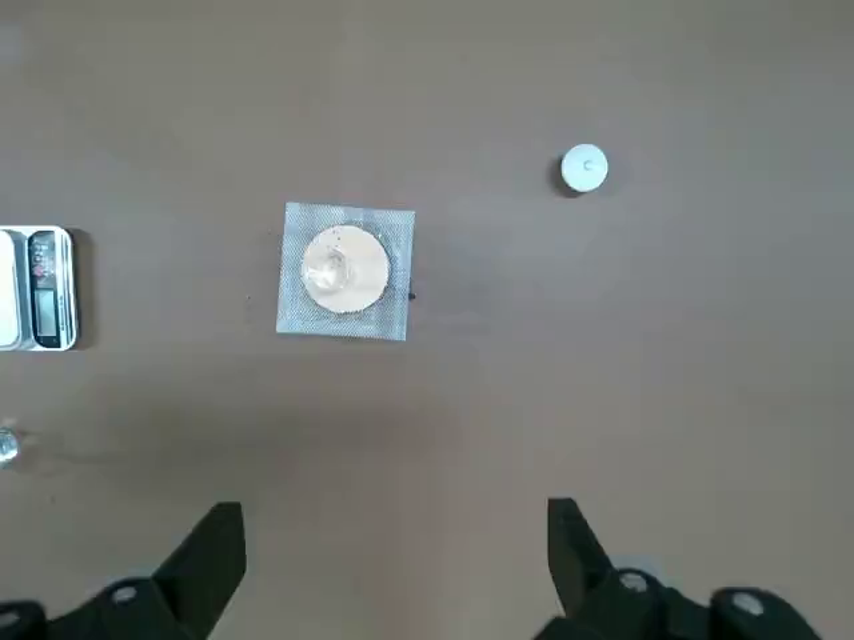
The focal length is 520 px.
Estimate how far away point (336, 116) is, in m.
0.610
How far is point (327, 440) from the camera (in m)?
0.640
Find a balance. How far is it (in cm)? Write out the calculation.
Location: (36, 260)
Edge pixels: (38, 227), (38, 350)
Size in the image = 350 - 227 = 123 px
Physical size ≈ 14.6 cm
Depth = focal length × physical size / size in the image = 520 × 14.6 / 123 = 61.7 cm
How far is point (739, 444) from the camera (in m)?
0.630
